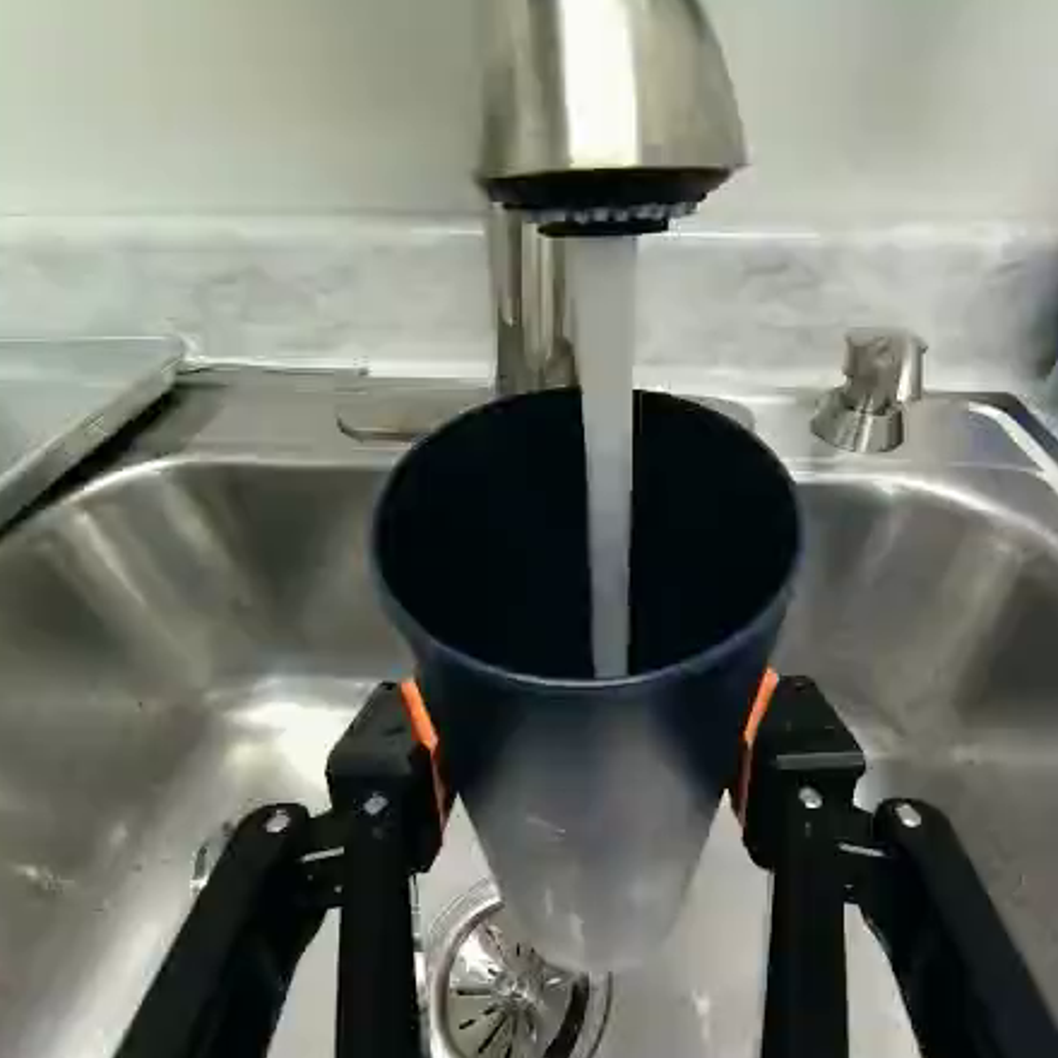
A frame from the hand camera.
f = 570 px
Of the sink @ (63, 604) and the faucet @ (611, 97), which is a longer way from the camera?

sink

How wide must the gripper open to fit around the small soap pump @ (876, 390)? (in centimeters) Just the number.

4.0

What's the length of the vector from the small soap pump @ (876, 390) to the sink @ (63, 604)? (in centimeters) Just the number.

46.6

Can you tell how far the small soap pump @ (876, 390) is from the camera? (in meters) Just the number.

0.322

